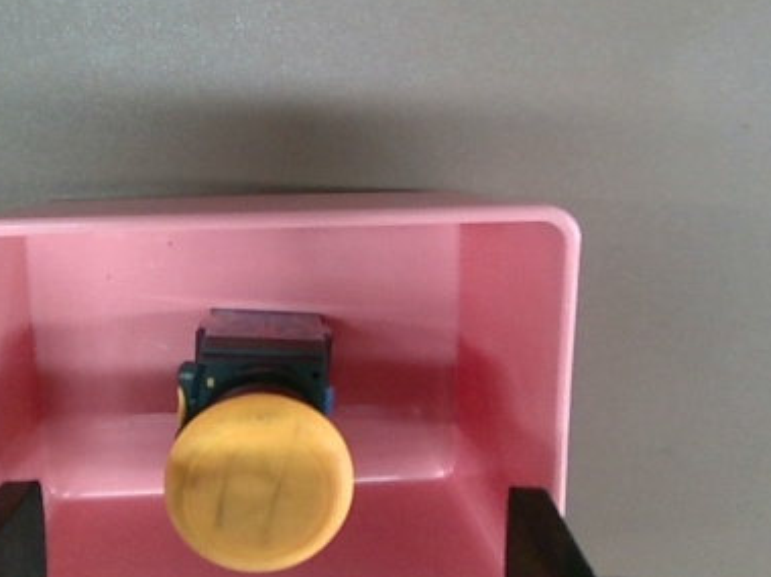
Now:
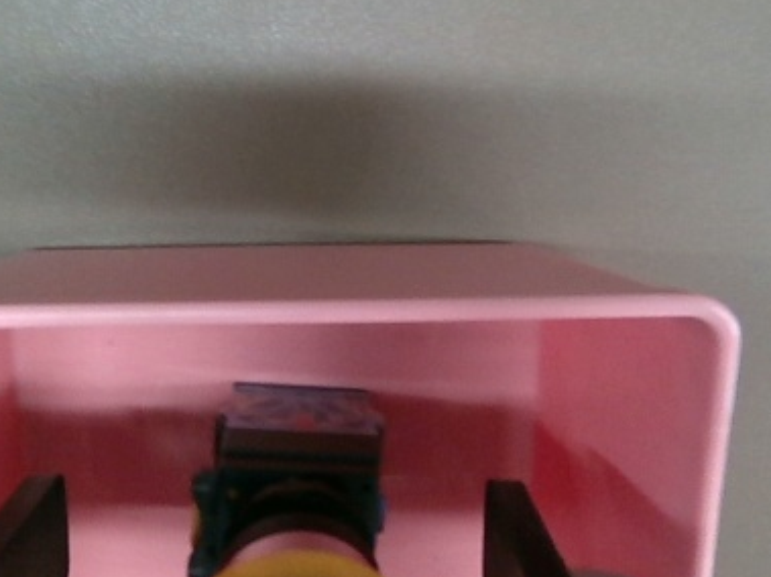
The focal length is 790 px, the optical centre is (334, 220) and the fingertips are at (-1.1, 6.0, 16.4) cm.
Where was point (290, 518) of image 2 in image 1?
[254, 386]
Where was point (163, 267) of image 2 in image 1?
[154, 203]
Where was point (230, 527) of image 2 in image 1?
[209, 400]
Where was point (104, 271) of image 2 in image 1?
[107, 209]
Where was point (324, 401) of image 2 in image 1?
[284, 320]
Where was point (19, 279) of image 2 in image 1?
[42, 215]
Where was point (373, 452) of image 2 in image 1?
[321, 352]
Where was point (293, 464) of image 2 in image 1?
[258, 357]
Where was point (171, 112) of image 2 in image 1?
[156, 91]
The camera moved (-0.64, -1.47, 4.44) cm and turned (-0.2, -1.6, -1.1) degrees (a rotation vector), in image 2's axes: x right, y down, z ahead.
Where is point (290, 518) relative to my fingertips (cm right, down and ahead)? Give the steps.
In image 1: (254, 386)
Lens distortion: small
Without the rotation = (254, 386) rotated by (0.2, 1.6, 1.1) degrees = (273, 381)
Disparity in y = 381 - 518 = -137 px
Pixels from centre = 381 - 220 = 161 px
Depth = (focal length × move down - pixels from centre × move ahead) / disparity = (790 × (-1.47) - 161 × 4.44) / (-137) = (-1161.3 - 714.84) / (-137) = -1876.14 / (-137) = 13.7 cm
Right of the camera = (x - centre x) × depth / focal length = (290 - 334) × 13.7 / 790 = -0.8 cm
Down from the camera = (y - centre y) × depth / focal length = (518 - 220) × 13.7 / 790 = 5.2 cm
From the fingertips = (right, down, depth) - fingertips = (-0.8, 5.2, 13.7) - (-1.1, 6.0, 16.4) = (0.3, -0.8, -2.7) cm
Between the fingers? maybe
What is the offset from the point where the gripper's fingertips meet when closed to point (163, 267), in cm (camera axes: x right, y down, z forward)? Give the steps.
In image 1: (154, 203)
Lens distortion: small
Without the rotation = (154, 203) rotated by (0.2, 1.6, 1.1) degrees = (177, 197)
Disparity in y = 197 - 267 = -70 px
Pixels from centre = 197 - 220 = -23 px
Depth = (focal length × move down - pixels from centre × move ahead) / disparity = (790 × (-1.47) - (-23) × 4.44) / (-70) = (-1161.3 - (-102.12)) / (-70) = -1059.18 / (-70) = 15.1 cm
Right of the camera = (x - centre x) × depth / focal length = (163 - 334) × 15.1 / 790 = -3.3 cm
Down from the camera = (y - centre y) × depth / focal length = (267 - 220) × 15.1 / 790 = 0.9 cm
From the fingertips = (right, down, depth) - fingertips = (-3.3, 0.9, 15.1) - (-1.1, 6.0, 16.4) = (-2.2, -5.1, -1.3) cm
Between the fingers? no
